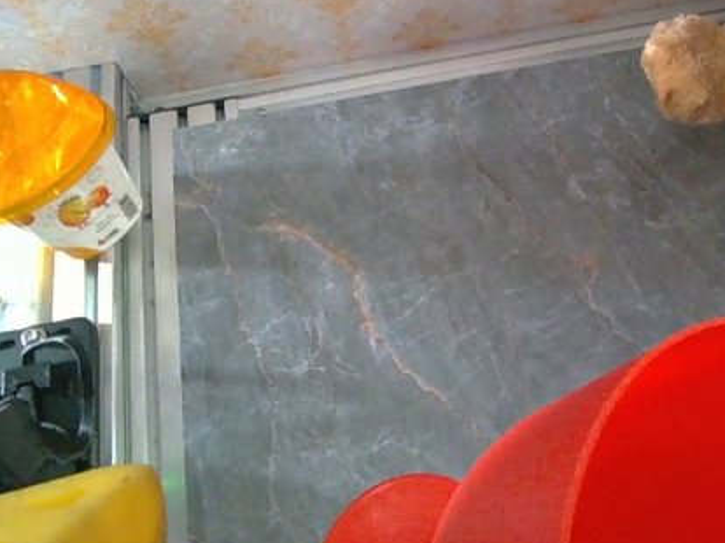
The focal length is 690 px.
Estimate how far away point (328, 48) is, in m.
0.58
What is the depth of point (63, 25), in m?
0.50
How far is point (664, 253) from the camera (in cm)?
46.1
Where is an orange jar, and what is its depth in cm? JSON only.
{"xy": [25, 158], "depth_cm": 37.8}
